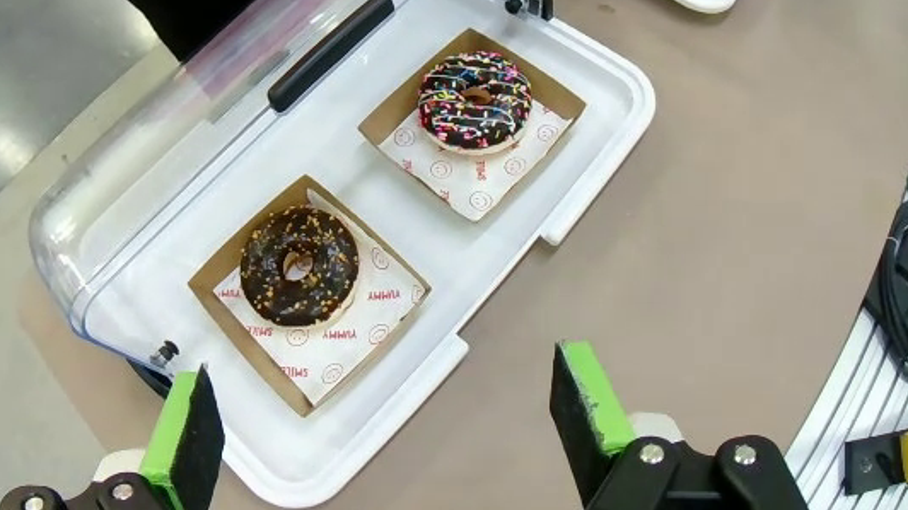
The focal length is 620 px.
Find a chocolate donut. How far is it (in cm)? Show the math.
Position in the image: (301, 232)
Endpoints: (299, 207), (299, 326)
Span in the image = 326 - 207 = 119 px
Actual span ≈ 9.3 cm
Depth = focal length · actual span / span in the image = 620 · 9.3 / 119 = 48.5 cm
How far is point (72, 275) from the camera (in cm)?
31.4
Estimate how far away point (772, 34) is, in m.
0.524
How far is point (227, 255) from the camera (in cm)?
47.6
